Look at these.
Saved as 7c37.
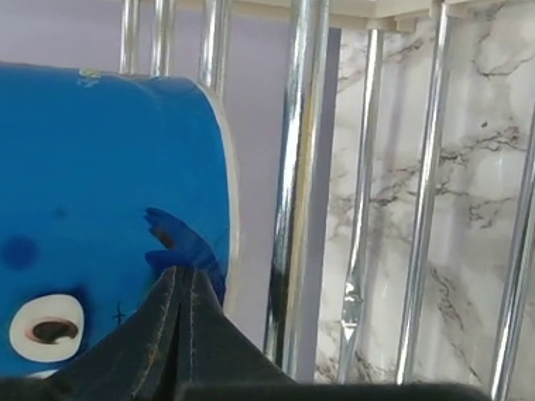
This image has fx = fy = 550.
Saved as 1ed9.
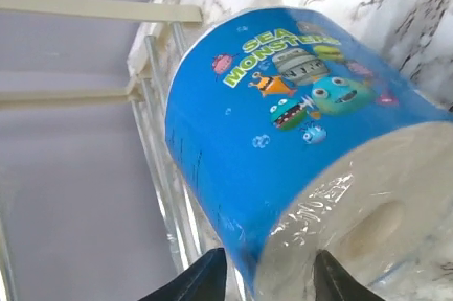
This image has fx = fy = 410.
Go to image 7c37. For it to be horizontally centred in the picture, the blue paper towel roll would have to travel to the right.
